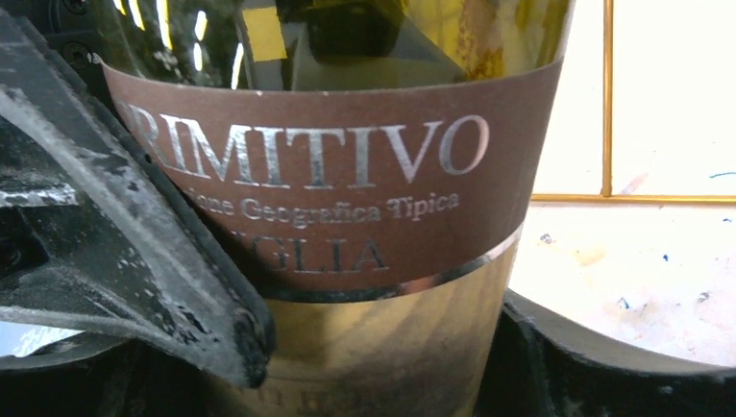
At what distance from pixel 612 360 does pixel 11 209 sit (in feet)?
0.36

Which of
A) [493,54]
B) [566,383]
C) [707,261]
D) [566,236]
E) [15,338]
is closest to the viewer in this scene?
[493,54]

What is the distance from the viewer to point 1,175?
0.07m

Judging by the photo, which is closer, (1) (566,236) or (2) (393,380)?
(2) (393,380)

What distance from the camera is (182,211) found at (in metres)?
0.05

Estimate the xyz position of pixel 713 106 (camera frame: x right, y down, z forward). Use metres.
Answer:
(0.210, -0.062, 0.254)

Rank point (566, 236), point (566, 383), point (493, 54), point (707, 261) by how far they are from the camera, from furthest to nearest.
point (566, 236) → point (707, 261) → point (566, 383) → point (493, 54)

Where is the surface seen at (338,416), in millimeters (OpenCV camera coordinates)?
(-5, 33, 65)

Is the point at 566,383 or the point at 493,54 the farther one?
the point at 566,383

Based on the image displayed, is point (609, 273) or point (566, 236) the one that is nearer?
point (609, 273)

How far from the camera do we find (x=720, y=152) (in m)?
0.24

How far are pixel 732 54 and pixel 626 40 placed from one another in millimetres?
62

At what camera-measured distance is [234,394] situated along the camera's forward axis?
70mm

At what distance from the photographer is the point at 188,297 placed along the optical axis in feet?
0.16

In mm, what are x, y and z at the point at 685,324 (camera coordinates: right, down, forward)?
(165, 60, 217)

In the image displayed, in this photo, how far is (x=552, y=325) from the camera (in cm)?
8.9

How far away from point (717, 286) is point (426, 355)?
232 millimetres

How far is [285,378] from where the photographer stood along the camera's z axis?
6.1 cm

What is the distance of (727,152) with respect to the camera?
24.0 centimetres

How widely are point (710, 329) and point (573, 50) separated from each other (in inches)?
8.41

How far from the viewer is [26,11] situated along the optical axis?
0.10 meters

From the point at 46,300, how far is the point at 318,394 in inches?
2.02
